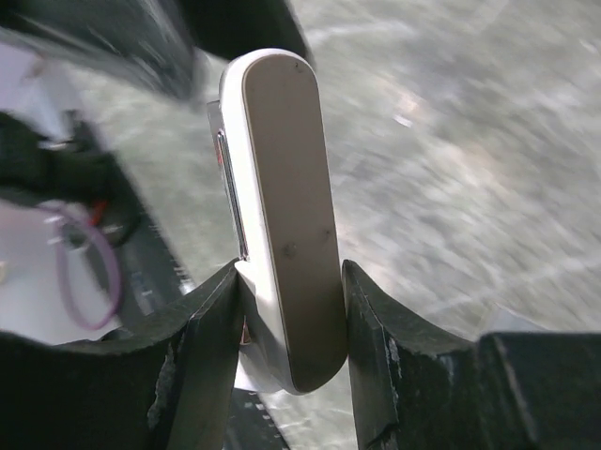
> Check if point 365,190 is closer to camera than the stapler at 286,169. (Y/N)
N
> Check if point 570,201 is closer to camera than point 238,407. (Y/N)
Y
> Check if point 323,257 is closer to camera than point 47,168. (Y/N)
Y
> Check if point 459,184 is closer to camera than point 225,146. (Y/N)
N
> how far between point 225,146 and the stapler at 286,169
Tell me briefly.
Close to 1.9 cm.
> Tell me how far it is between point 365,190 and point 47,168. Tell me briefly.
I get 35.1 cm.
